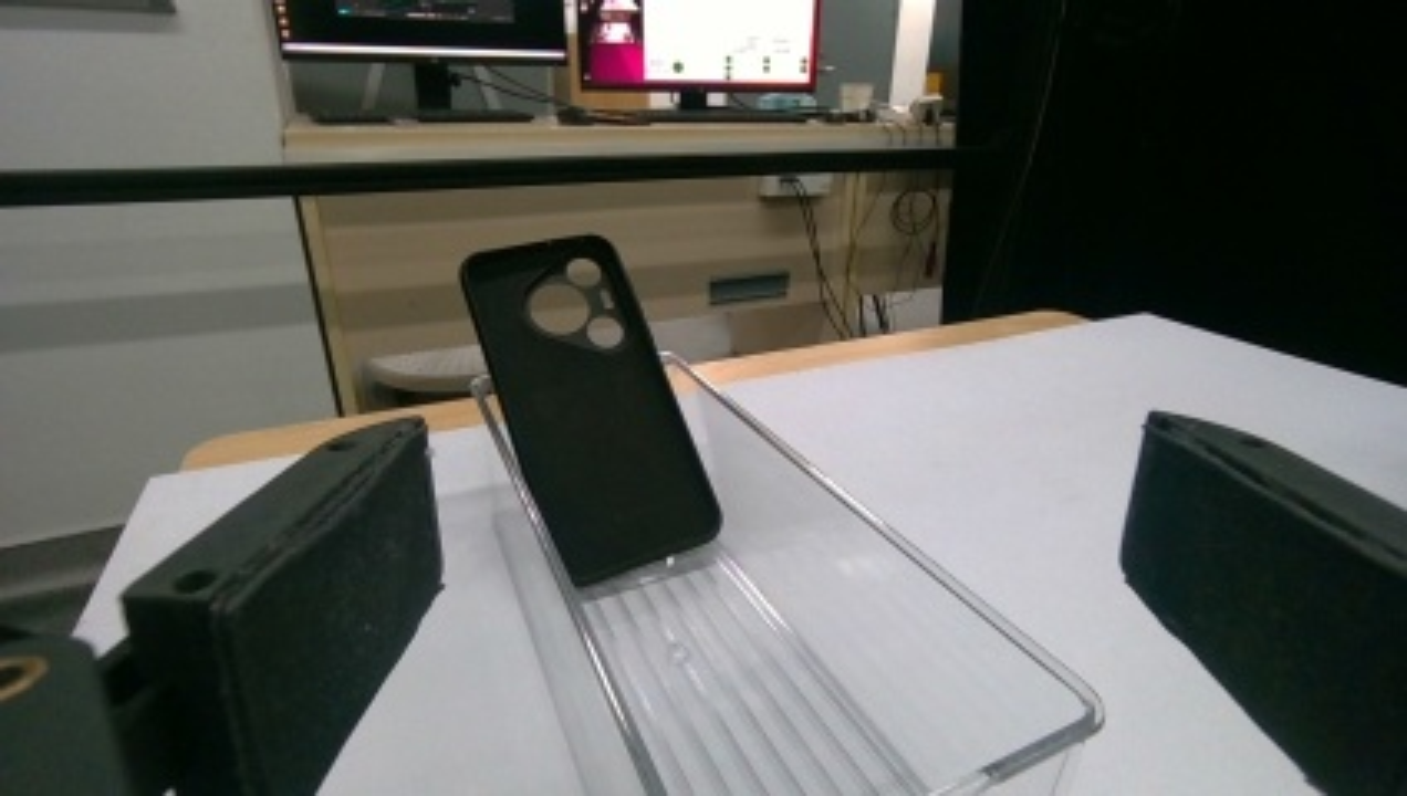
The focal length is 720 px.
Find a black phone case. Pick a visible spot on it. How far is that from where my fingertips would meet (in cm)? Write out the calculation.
Where the fingertips would meet: pixel (766, 444), depth: about 11.4 cm
Black phone case: pixel (598, 432), depth: about 32.9 cm
Ahead = object depth - fingertip depth = 32.9 - 11.4 = 21.5 cm
Right of the fingertips: about -5.8 cm
Down from the fingertips: about 0.9 cm
Total distance = sqrt(ahead^2 + right^2 + down^2) = sqrt(21.5^2 + (-5.8)^2 + 0.9^2) = 22.3 cm
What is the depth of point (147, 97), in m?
1.09
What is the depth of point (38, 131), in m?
1.06
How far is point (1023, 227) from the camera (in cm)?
147.5
